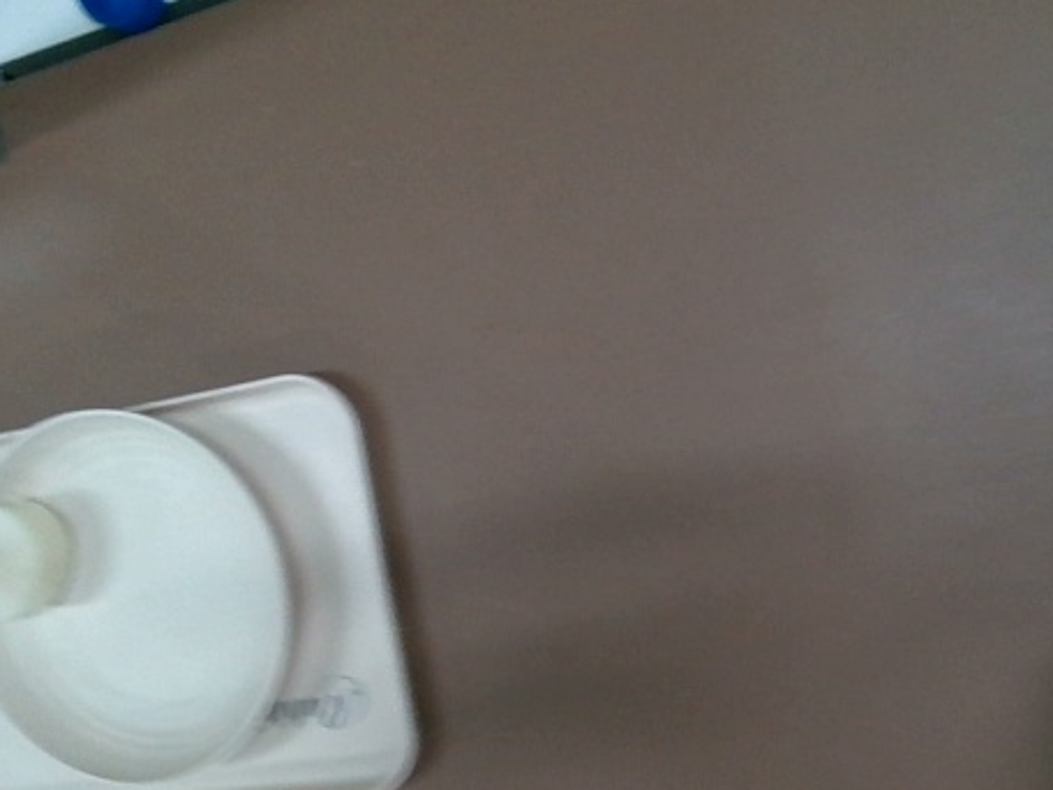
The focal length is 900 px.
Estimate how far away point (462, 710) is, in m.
0.449
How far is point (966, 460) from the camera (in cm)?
38.7
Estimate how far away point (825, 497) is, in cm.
40.1
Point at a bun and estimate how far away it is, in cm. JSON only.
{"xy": [15, 555], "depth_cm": 45.4}
